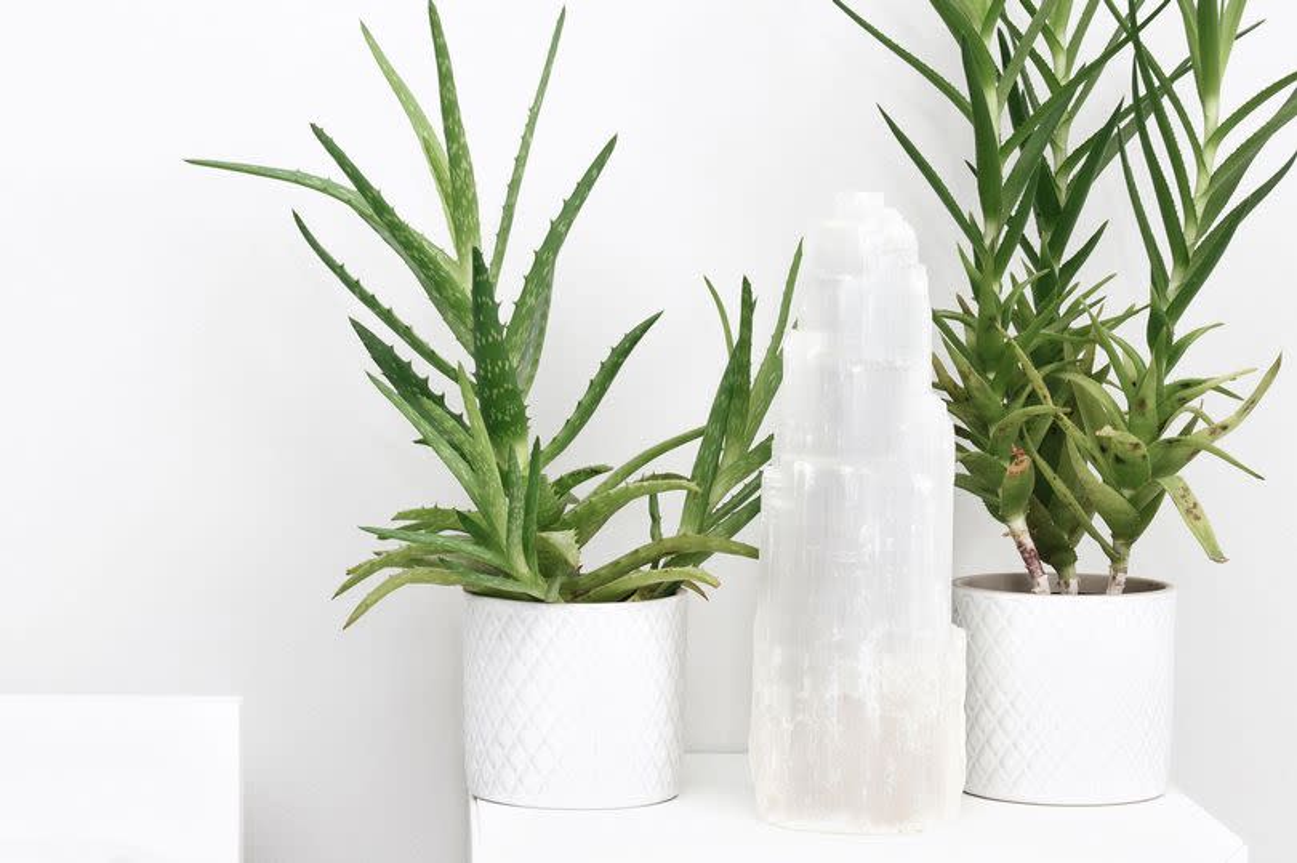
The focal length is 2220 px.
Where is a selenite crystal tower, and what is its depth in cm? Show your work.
Pixel: (860, 551)
Endpoints: (855, 830), (865, 196)
Size in the image = √((865 - 855)² + (830 - 196)²) = 634 px
Actual size ≈ 34.1 cm
Distance from the camera = focal length · actual size / size in the image = 2220 · 34.1 / 634 = 119.4 cm
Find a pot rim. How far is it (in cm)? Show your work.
Pixel: (574, 604)
Endpoints: (466, 601), (681, 601)
Size in the image = 681 - 466 = 215 px
Actual size ≈ 11.7 cm
Distance from the camera = focal length · actual size / size in the image = 2220 · 11.7 / 215 = 120.8 cm
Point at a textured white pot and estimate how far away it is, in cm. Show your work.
Pixel: (1068, 690)
Endpoints: (1025, 577), (1099, 802)
Size in the image = √((1099 - 1025)² + (802 - 577)²) = 237 px
Actual size ≈ 13.4 cm
Distance from the camera = focal length · actual size / size in the image = 2220 · 13.4 / 237 = 125.5 cm
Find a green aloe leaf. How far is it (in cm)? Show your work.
Pixel: (542, 277)
Endpoints: (519, 386), (615, 136)
Size in the image = √((615 - 519)² + (386 - 136)²) = 268 px
Actual size ≈ 14.8 cm
Distance from the camera = focal length · actual size / size in the image = 2220 · 14.8 / 268 = 122.6 cm
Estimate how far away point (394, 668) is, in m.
1.40
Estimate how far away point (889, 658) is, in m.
1.19
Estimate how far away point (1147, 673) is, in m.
1.25
